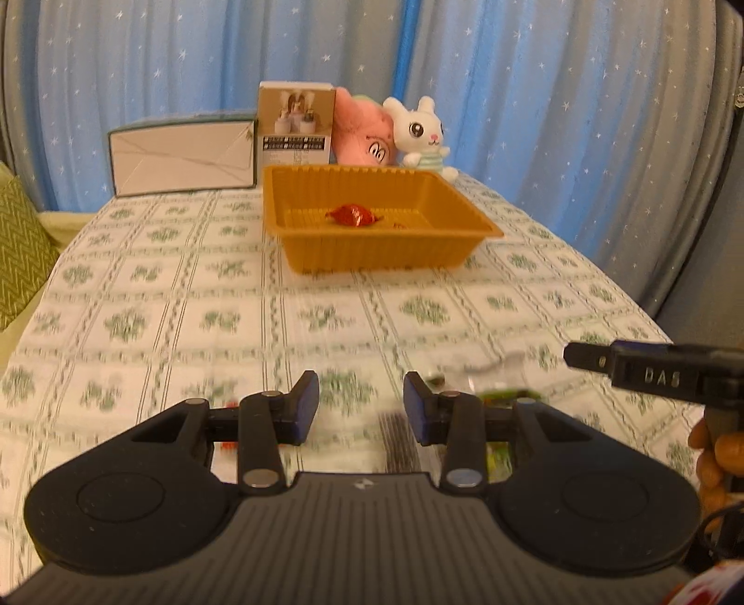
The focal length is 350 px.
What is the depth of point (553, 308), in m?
0.388
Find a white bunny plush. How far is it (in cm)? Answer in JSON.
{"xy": [421, 132], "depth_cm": 58.4}
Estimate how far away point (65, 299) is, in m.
0.284
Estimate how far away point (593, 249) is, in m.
1.072
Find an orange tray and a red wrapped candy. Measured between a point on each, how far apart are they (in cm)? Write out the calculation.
Orange tray: at (372, 258), depth ≈ 37.9 cm
Red wrapped candy: at (351, 216), depth ≈ 44.9 cm
Offset across the image ≈ 6.9 cm
Depth offset = 44.9 - 37.9 = 7.0 cm
Straight-line distance = √(offset across the image² + depth offset²) = √(6.9² + 7.0²) = 9.8 cm
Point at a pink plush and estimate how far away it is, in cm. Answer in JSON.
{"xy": [365, 135], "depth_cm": 60.1}
